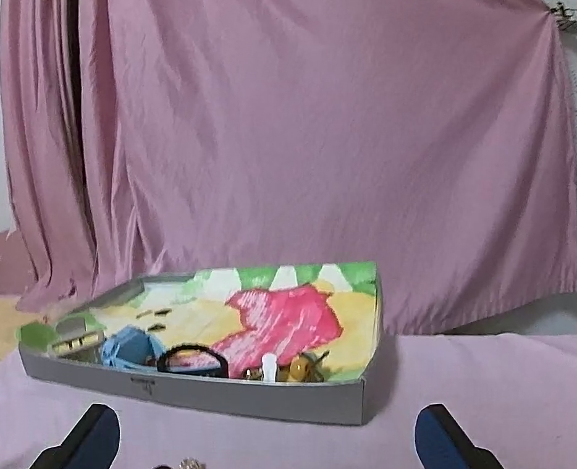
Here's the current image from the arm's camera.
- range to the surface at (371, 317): 37.6 cm
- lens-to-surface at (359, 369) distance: 28.3 cm
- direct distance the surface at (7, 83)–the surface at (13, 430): 186.7 cm
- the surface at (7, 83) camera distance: 137.6 cm
